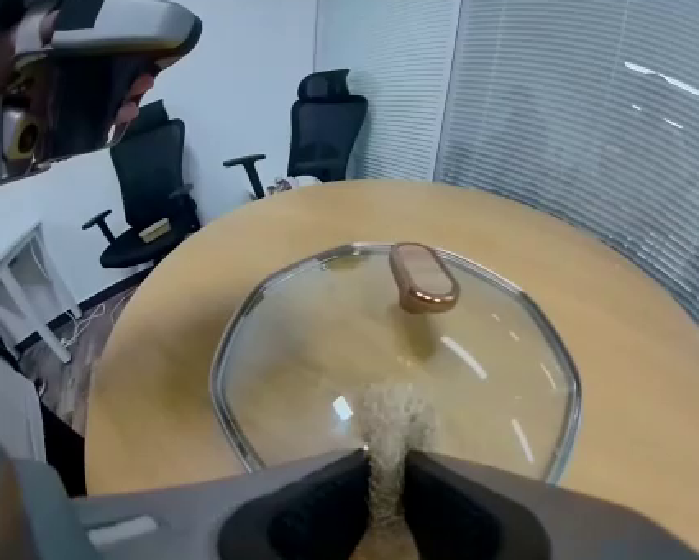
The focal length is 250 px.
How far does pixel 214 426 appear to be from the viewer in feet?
0.468

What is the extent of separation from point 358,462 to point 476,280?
261 millimetres

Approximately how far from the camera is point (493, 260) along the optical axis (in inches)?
13.02

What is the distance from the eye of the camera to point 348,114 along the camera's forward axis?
1250 millimetres

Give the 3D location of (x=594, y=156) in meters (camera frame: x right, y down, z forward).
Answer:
(0.654, -0.388, 0.477)

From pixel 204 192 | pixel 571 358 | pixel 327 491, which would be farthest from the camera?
pixel 204 192

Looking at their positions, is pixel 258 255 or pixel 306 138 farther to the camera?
pixel 306 138

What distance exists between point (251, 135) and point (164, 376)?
6.231 feet

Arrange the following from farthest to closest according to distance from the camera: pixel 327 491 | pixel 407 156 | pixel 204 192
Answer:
pixel 204 192, pixel 407 156, pixel 327 491

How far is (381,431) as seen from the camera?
0.096 meters

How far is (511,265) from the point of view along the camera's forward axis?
1.057 feet

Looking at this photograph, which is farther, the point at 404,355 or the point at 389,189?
the point at 389,189

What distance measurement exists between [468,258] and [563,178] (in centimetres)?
60.1

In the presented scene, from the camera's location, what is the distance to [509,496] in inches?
1.81

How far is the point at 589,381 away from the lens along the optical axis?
0.496ft

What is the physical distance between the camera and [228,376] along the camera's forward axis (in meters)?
0.176

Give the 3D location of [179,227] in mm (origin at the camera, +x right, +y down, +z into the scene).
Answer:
(-942, -315, 1301)

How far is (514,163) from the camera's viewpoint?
2.317ft

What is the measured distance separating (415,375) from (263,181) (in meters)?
1.991

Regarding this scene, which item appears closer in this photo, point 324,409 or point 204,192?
point 324,409

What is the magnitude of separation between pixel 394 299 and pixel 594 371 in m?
0.221

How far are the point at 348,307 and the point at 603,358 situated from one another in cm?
28.0

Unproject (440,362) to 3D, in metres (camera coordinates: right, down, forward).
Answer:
(0.073, 0.066, 0.184)
